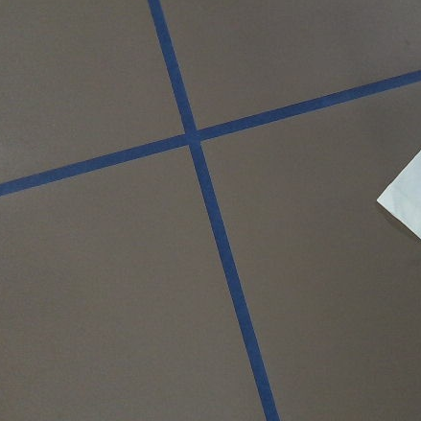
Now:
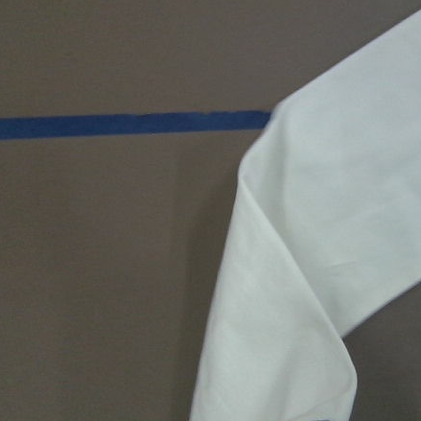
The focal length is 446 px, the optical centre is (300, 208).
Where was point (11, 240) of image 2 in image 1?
[379, 144]
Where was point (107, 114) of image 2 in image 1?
[409, 72]
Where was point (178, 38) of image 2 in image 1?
out of view
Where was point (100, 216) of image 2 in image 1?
[417, 124]
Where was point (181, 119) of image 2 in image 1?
out of view
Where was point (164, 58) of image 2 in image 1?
out of view
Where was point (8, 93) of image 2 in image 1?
[362, 73]
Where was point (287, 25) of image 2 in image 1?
out of view
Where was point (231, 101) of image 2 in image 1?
out of view
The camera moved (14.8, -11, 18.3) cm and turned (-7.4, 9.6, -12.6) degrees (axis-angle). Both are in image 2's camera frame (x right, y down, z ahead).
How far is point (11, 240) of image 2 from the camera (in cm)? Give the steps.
Match in image 1: (379, 144)
Lens distortion: small
Without the rotation = (379, 144) rotated by (7.4, -9.6, 12.6) degrees = (323, 97)
Shift in x = 323 − 11 = 312 px
Pixels from centre = 323 − 300 = 23 px
Depth = (focal length × move right − pixels from centre × move ahead) ÷ shift = (446 × 14.8 − 23 × 18.3) ÷ 312 = (6600.8 − 420.9) ÷ 312 = 6179.9 ÷ 312 = 19.8 cm
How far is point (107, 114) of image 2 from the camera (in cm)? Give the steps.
Match in image 1: (409, 72)
Lens distortion: small
Without the rotation = (409, 72) rotated by (7.4, -9.6, 12.6) degrees = (369, 32)
Shift in x = 369 − 107 = 262 px
Pixels from centre = 369 − 300 = 69 px
Depth = (focal length × move right − pixels from centre × move ahead) ÷ shift = (446 × 14.8 − 69 × 18.3) ÷ 262 = (6600.8 − 1262.7) ÷ 262 = 5338.1 ÷ 262 = 20.4 cm
